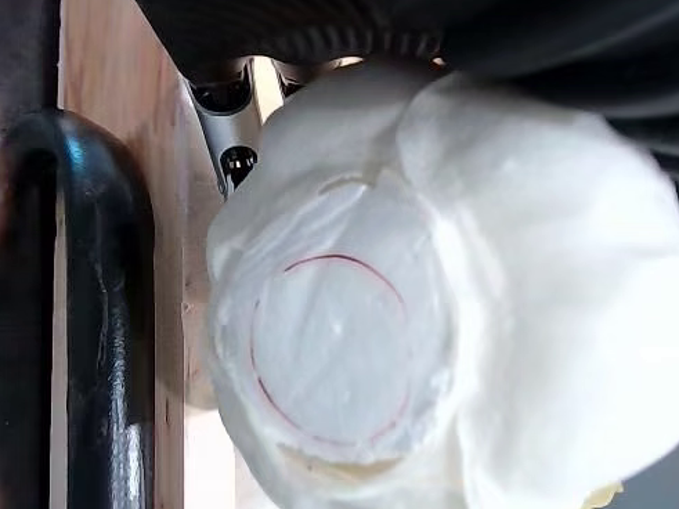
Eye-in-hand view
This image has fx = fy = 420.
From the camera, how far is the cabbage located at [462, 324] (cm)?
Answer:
Approximately 5.8 centimeters.
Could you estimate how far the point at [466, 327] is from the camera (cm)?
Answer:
Around 5.9 centimeters.
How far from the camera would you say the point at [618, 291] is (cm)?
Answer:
Maybe 5.3 centimeters.
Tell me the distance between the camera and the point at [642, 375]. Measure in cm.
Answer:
Roughly 5.4 centimeters from the viewpoint.
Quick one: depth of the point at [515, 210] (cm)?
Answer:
The camera is 5.8 centimeters from the point at [515, 210].
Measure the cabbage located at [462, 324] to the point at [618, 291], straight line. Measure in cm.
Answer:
It comes to 2.0 centimeters.
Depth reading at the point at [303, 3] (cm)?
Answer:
That's 6.5 centimeters.
